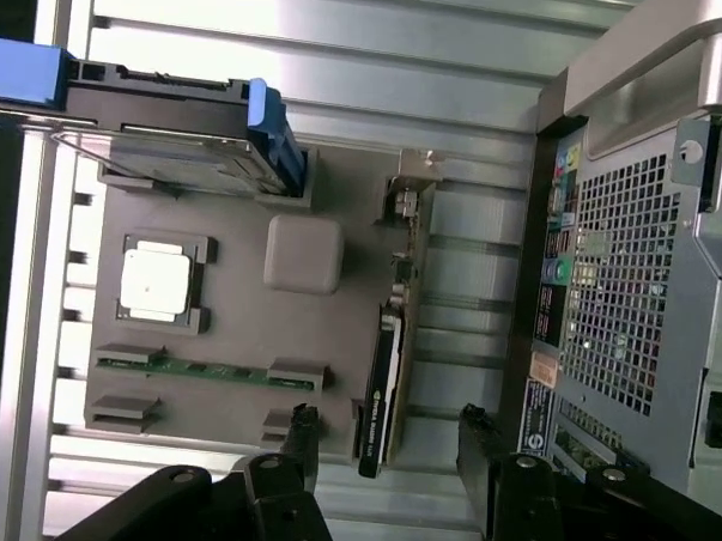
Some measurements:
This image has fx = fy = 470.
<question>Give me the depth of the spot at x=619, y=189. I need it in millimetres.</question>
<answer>about 233 millimetres</answer>
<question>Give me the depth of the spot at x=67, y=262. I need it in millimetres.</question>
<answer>about 324 millimetres</answer>
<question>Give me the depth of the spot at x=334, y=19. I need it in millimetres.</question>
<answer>about 324 millimetres</answer>
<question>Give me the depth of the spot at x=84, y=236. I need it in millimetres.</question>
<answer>about 324 millimetres</answer>
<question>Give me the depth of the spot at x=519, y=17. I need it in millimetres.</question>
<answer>about 326 millimetres</answer>
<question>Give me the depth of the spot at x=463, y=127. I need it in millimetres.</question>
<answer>about 327 millimetres</answer>
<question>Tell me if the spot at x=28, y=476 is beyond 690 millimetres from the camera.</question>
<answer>nope</answer>
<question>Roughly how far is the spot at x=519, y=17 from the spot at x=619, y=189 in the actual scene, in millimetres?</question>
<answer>about 165 millimetres</answer>
